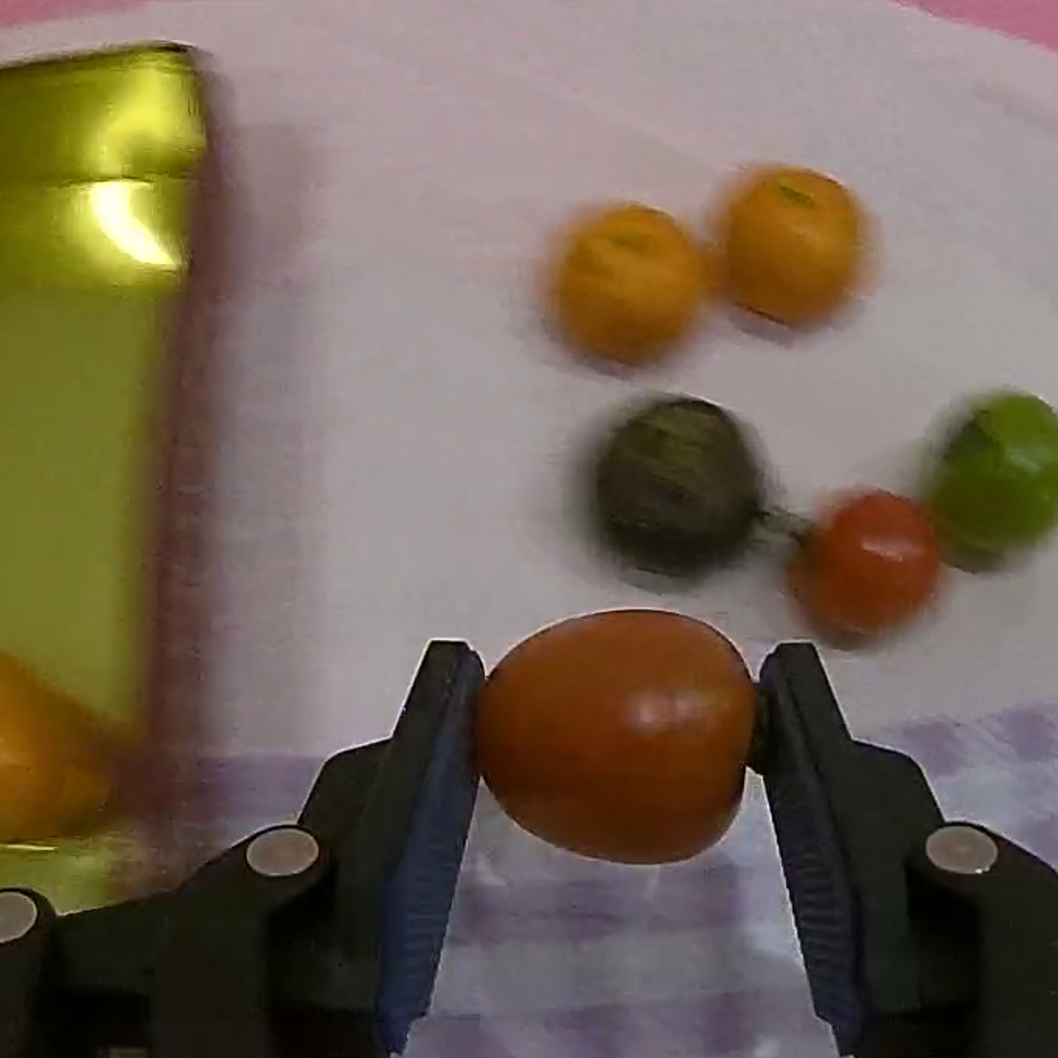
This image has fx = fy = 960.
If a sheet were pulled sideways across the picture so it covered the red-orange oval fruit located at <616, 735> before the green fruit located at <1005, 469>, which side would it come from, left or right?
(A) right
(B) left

B

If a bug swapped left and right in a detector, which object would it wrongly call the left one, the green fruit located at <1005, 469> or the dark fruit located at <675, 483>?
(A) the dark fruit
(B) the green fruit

B

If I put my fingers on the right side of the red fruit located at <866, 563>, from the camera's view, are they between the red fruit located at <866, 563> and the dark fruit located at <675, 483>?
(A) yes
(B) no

B

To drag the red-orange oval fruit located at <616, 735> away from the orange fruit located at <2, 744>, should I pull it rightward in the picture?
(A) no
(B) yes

B

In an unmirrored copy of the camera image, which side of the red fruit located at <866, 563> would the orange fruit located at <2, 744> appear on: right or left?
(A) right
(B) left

B

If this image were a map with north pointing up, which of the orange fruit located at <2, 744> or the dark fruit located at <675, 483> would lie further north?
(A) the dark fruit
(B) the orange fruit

A

